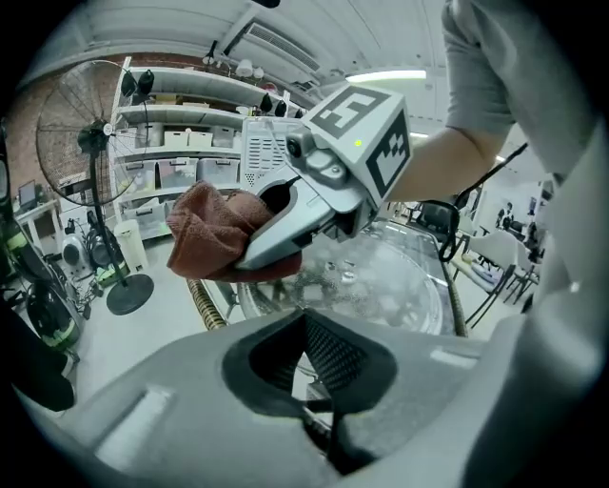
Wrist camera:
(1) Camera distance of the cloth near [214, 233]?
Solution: 11.6 cm
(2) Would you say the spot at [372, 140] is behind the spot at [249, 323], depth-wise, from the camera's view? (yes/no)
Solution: yes
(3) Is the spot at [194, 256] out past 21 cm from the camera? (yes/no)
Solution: no
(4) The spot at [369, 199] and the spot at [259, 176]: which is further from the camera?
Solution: the spot at [259, 176]
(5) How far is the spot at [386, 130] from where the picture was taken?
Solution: 8.8 cm
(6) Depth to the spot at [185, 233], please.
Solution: 10.5 cm
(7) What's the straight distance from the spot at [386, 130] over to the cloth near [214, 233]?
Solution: 17.0 cm
